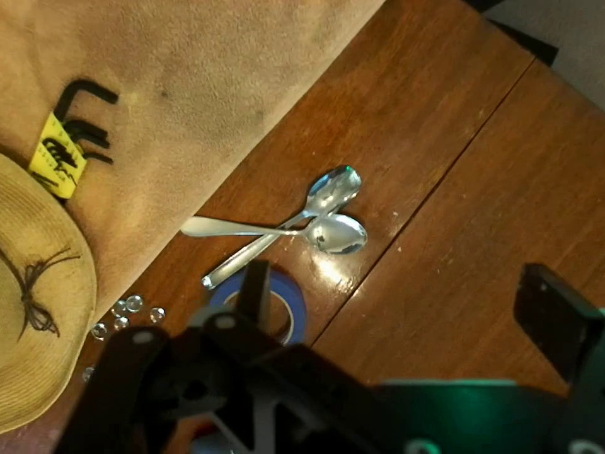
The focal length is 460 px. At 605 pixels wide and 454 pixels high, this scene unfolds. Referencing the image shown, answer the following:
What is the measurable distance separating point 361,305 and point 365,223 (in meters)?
0.094

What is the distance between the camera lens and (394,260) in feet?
1.639

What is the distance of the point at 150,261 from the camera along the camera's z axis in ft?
1.642

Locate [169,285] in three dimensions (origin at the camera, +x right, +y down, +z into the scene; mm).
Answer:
(-148, 65, 513)

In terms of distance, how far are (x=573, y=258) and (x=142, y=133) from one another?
46.9 cm

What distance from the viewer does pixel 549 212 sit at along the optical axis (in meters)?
0.483

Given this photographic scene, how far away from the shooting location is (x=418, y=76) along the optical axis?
1.488 ft

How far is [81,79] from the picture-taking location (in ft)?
1.487

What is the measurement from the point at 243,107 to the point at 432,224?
0.753ft

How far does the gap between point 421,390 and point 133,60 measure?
444 millimetres

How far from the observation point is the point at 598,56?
3.710ft

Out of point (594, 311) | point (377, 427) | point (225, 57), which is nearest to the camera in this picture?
point (377, 427)

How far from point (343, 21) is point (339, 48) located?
0.079ft

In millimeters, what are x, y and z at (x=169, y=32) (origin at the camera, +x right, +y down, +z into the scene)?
(-127, -186, 442)

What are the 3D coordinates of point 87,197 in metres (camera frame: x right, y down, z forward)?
(-0.223, -0.031, 0.482)

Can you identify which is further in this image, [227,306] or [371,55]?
[227,306]

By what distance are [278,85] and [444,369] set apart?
36.3cm

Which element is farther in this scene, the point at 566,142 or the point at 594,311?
the point at 566,142

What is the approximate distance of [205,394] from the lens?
0.116m

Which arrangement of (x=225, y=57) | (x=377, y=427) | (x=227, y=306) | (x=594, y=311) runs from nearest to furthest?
(x=377, y=427)
(x=594, y=311)
(x=225, y=57)
(x=227, y=306)

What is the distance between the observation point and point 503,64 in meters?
0.450

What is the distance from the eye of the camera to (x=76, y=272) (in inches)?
19.15

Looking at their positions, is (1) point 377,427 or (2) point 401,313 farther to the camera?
(2) point 401,313
